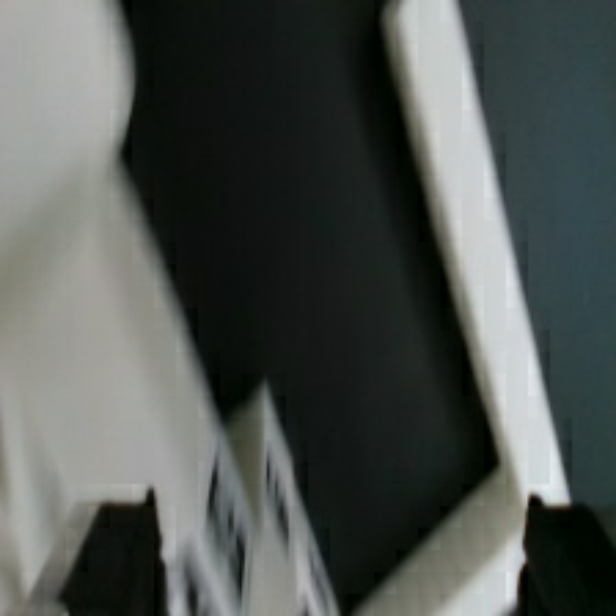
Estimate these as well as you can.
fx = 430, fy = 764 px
1. Depth of pixel <493, 515> from the viewer? Measure in m.
~0.232m.
2. Could you estimate how far pixel <202, 281> is from the camera? Measure in m.
~0.211m.
3. Work out how far pixel <70, 493> is from the camera's viewpoint. Measure in m.
~0.121m.
4. Report the depth difference of pixel <301, 92> with respect to pixel <196, 554>. Measure in m.
~0.077m.
5. What depth would a depth sensor at the camera report for pixel <306, 378>? Measure in m.
~0.225m.
6. Find the distance between pixel <559, 182> and the camera. Measure in m.
~0.218m.
7. What's the as-the-crow-flies distance from pixel <301, 92> to pixel <559, 182>? Measure in m.
~0.131m.
8. How far is pixel <202, 281> to pixel <70, 493>? Measure in m.
~0.098m.
